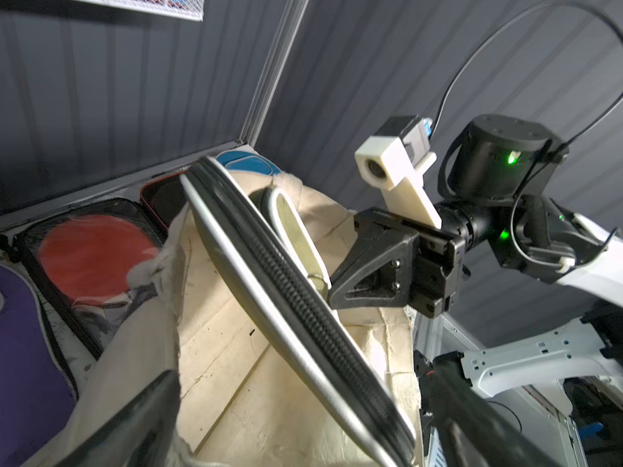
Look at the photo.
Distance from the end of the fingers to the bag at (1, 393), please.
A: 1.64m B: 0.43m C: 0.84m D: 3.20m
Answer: B: 0.43m
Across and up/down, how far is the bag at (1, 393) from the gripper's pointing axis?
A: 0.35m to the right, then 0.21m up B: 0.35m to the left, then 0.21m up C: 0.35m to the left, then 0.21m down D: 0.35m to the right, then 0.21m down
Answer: C: 0.35m to the left, then 0.21m down
